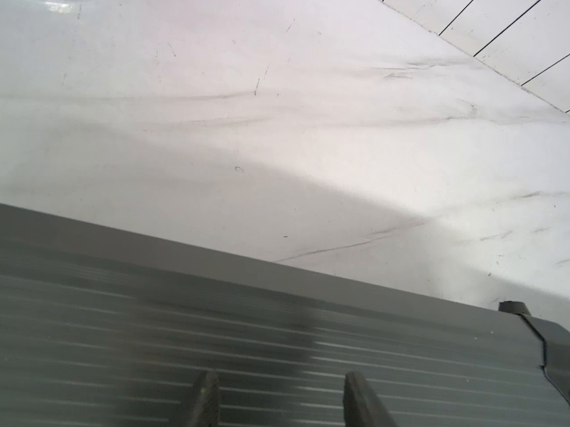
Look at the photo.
Depth to the spot at x=350, y=163, please. No need to be exact.
=> Roughly 0.26 m from the viewpoint.
Pick the farther one: the spot at x=5, y=375 or the spot at x=263, y=31.
=> I'd go with the spot at x=263, y=31.
What's the distance from my viewpoint to the spot at x=307, y=327? No need to be exact.
=> Somewhere near 0.12 m.
